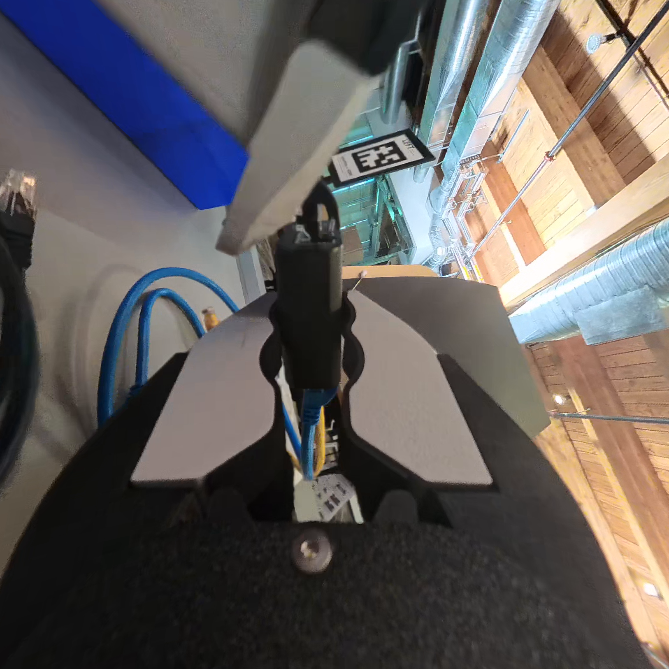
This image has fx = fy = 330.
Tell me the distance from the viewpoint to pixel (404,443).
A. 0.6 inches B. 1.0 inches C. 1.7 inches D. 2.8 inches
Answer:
D
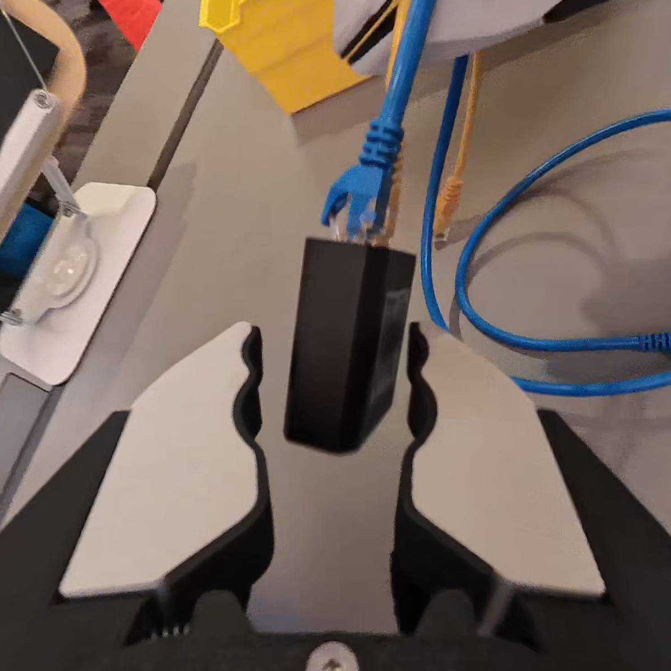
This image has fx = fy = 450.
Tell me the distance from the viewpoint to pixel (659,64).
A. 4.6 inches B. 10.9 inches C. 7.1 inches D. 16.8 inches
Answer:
B
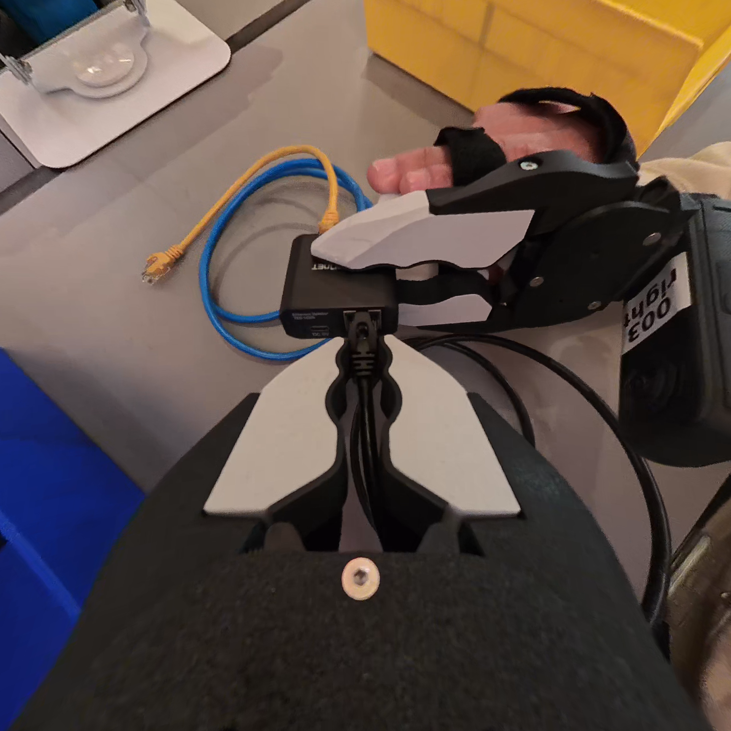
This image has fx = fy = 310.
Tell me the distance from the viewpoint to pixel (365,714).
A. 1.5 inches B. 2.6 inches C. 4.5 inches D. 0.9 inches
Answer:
A
